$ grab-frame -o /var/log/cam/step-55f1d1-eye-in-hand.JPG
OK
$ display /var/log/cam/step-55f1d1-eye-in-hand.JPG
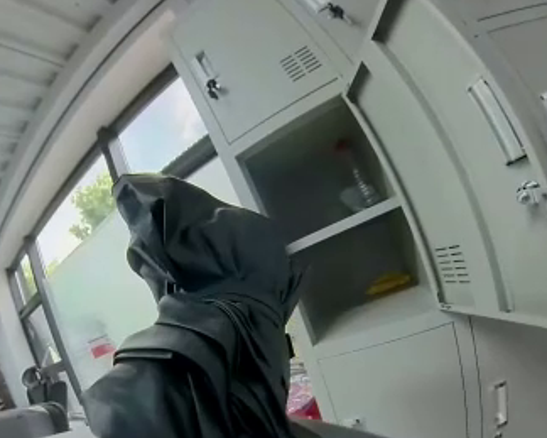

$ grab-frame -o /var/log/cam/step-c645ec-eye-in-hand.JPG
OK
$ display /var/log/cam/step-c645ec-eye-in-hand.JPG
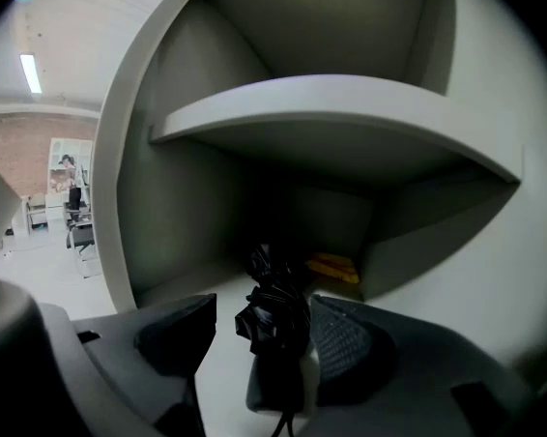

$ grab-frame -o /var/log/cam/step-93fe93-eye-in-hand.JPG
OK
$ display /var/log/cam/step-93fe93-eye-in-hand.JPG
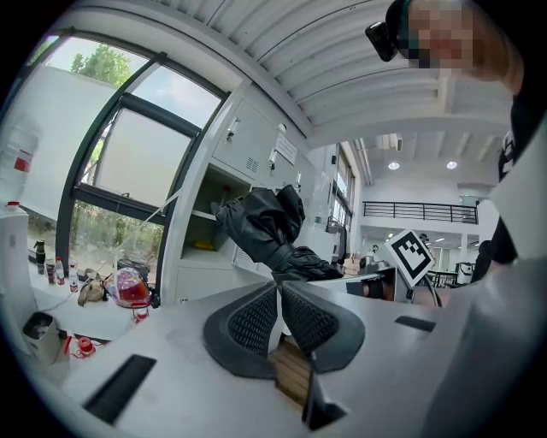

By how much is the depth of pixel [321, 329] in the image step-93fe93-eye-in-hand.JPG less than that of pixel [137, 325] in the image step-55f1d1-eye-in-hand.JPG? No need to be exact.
1453 millimetres.
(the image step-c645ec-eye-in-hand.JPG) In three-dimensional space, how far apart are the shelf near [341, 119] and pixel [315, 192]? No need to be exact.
About 335 millimetres.
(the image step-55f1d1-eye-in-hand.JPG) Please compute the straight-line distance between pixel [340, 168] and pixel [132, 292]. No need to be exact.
About 1526 millimetres.
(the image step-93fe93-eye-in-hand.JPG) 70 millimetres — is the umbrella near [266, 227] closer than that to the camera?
No.
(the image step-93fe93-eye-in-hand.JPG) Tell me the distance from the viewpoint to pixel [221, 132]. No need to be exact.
About 511 millimetres.
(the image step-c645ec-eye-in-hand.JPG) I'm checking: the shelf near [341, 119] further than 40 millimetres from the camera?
Yes.
